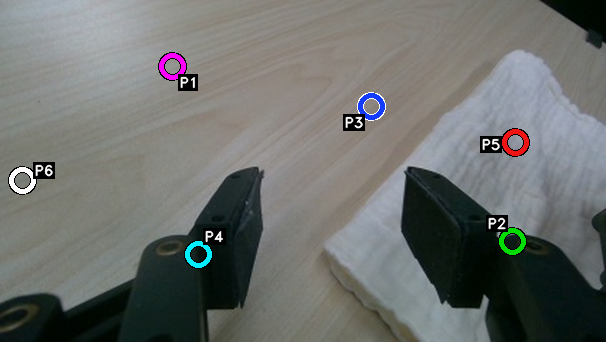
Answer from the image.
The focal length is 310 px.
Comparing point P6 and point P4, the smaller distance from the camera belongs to point P4.
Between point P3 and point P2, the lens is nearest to point P2.
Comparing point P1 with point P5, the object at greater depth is point P5.
